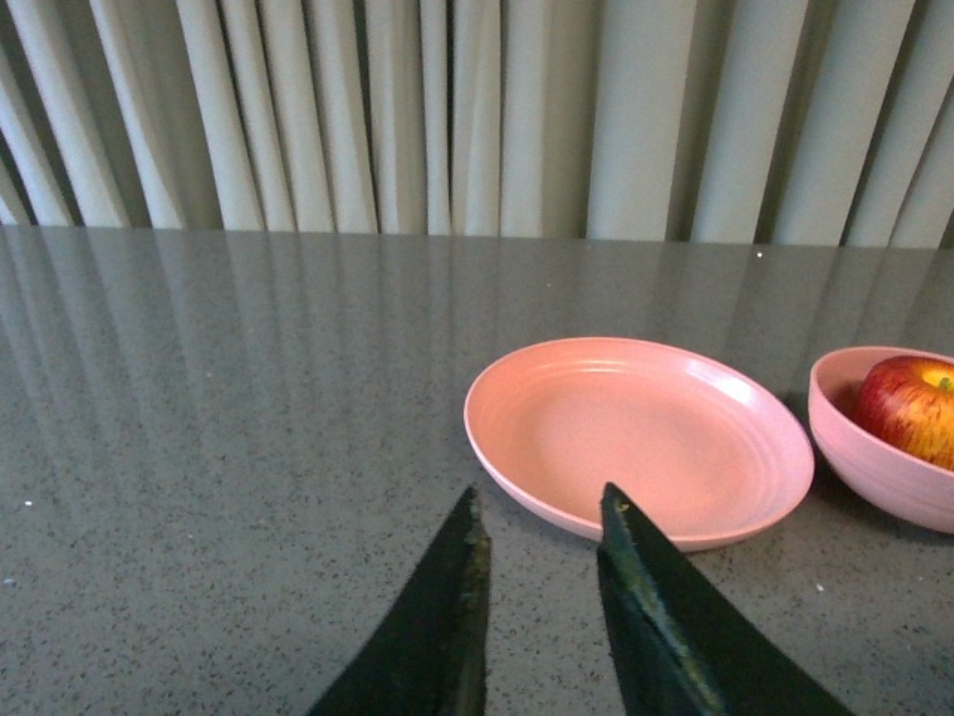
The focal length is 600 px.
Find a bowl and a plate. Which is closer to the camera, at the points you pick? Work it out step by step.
Bowl: pixel (880, 463), depth ~ 28.1 cm
Plate: pixel (640, 431), depth ~ 37.5 cm
Compare the depths: 28.1 < 37.5
Answer: bowl
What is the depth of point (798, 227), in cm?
72.1
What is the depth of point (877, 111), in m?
0.65
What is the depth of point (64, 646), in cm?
24.4
